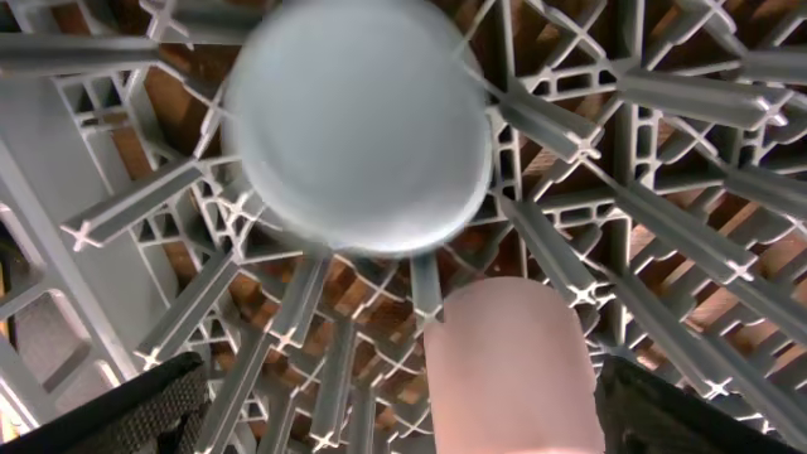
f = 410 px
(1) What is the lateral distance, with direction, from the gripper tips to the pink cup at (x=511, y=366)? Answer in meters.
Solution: Roughly 0.044 m right.
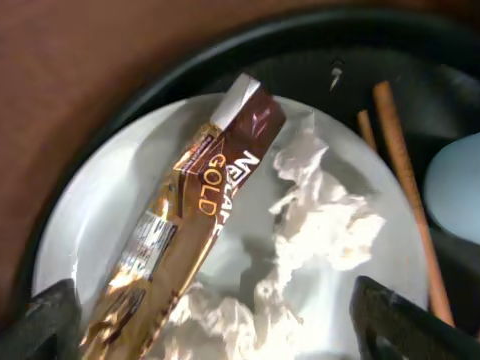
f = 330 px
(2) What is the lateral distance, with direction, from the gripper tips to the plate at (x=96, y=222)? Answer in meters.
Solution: Roughly 0.057 m left.
